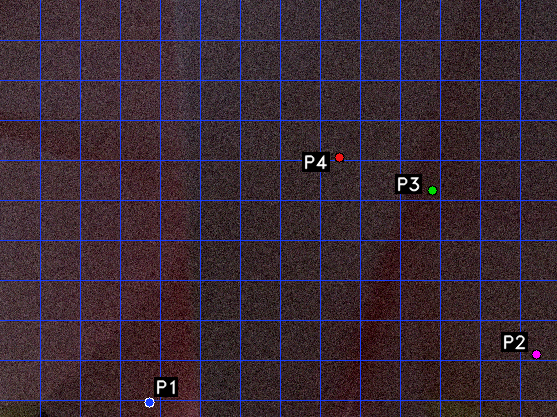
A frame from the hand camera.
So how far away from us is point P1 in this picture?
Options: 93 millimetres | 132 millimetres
93 millimetres
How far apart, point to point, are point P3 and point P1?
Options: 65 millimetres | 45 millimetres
45 millimetres
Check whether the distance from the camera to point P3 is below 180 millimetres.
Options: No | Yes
Yes
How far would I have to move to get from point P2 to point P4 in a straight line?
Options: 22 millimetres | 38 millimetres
38 millimetres
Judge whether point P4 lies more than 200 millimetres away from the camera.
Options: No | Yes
No
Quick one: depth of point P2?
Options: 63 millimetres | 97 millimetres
97 millimetres
